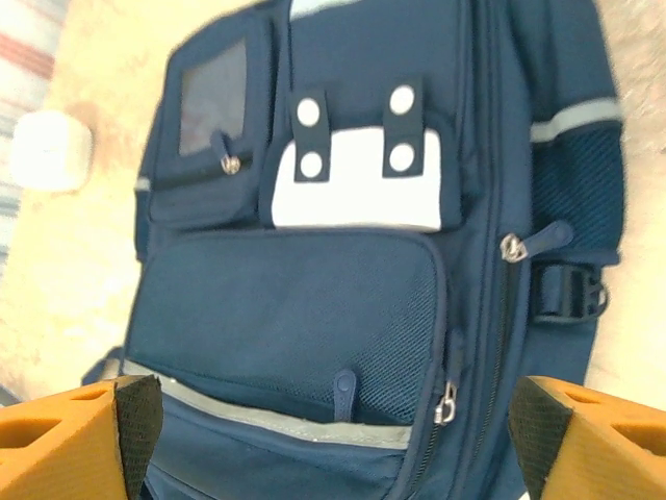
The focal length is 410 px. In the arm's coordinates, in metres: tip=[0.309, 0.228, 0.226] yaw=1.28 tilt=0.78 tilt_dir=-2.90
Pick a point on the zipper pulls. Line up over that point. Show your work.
Zipper pulls: at (446, 401)
Where the gripper would land: (437, 359)
Offset right in the image ~ 0.004 m
Offset up in the image ~ -0.019 m
Image right, in the arm's axes = (cos(yaw), sin(yaw)) = (cos(1.28), sin(1.28)) = (0.287, 0.958)
Image up, in the arm's axes = (-sin(yaw), cos(yaw)) = (-0.958, 0.287)
Move = offset right * image right + offset up * image up = 0.004 * (0.287, 0.958) + (-0.019) * (-0.958, 0.287) = (0.019, -0.002) m
Goal = tip + move = (0.309, 0.228) + (0.019, -0.002) = (0.328, 0.226) m
Length of the move = sqrt(0.019**2 + (-0.002)**2) = 0.019 m
Lined up already (within 0.02 m)? 0.019 < 0.02, so yes
